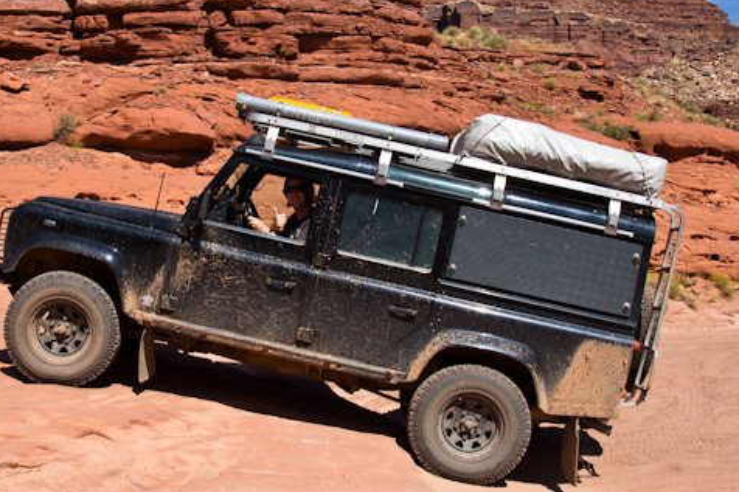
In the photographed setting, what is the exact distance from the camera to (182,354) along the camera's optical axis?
727 cm

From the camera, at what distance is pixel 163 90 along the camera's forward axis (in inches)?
745

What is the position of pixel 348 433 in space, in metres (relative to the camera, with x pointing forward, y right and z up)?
(5.67, -0.18, -1.50)

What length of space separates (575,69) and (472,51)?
5.73m

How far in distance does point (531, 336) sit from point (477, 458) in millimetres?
987

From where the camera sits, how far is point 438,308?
207 inches

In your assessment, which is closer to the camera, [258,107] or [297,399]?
[258,107]

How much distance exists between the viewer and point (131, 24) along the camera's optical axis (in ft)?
69.1

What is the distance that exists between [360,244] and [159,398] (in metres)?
2.03

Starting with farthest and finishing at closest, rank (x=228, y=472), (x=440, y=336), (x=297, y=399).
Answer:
1. (x=297, y=399)
2. (x=440, y=336)
3. (x=228, y=472)

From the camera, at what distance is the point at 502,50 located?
40.6m

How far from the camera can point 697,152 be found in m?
24.7

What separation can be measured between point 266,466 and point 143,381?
130 cm

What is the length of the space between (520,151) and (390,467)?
2.47 meters

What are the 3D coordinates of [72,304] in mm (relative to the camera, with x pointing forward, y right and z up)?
(5288, -2342, -469)

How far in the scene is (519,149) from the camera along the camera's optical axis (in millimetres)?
5232

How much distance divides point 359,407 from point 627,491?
2.37 metres

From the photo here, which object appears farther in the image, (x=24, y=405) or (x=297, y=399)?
(x=297, y=399)

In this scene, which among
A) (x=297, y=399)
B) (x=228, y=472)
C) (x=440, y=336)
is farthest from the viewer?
(x=297, y=399)

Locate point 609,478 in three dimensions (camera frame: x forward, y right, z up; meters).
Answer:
(6.20, 1.98, -1.93)

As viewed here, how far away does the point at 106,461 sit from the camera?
4085mm

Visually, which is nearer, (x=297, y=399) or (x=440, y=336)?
(x=440, y=336)

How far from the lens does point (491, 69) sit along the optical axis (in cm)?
3667
